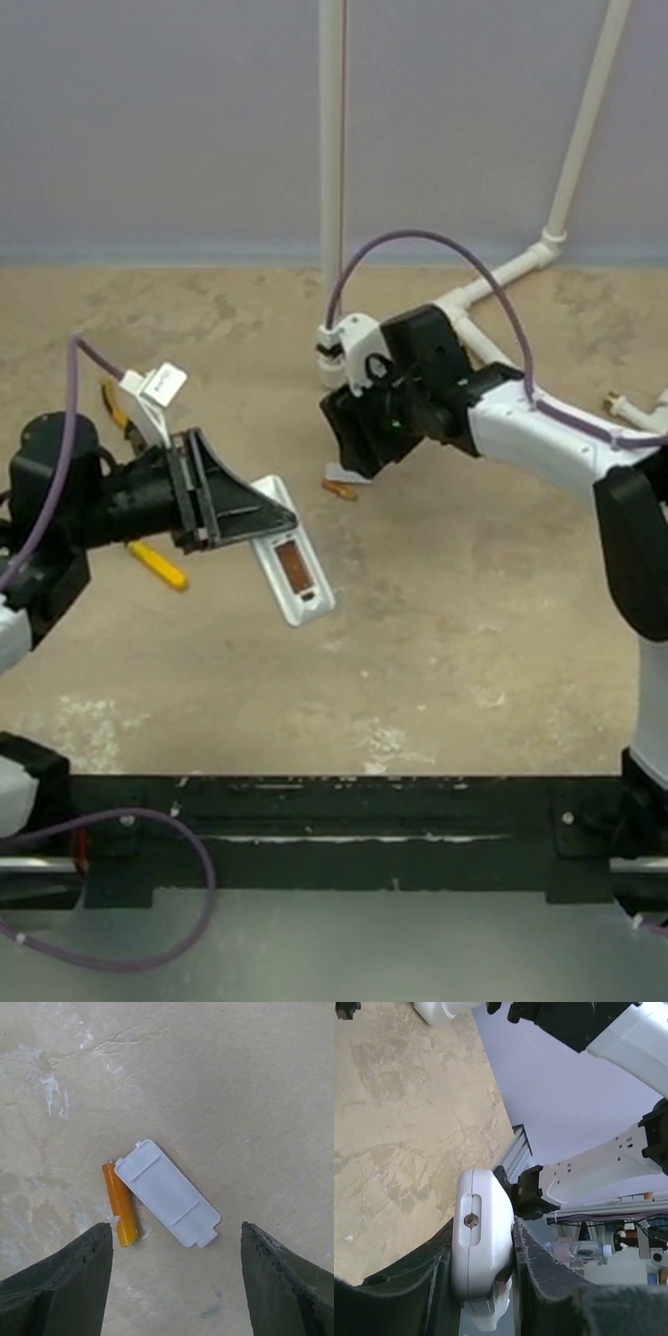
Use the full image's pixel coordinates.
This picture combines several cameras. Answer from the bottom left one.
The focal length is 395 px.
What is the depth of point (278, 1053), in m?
0.194
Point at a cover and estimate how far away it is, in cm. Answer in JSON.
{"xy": [167, 1192], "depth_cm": 19.6}
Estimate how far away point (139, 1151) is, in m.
0.192
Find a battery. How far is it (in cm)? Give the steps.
Location: (120, 1204)
Endpoints: (111, 1161), (131, 1245)
Apparent size = sqrt((131 - 111)^2 + (1245 - 1161)^2) = 86 px
True size: about 4.3 cm
Depth = focal length * true size / apparent size = 395 * 4.3 / 86 = 19.8 cm
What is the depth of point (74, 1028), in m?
0.200
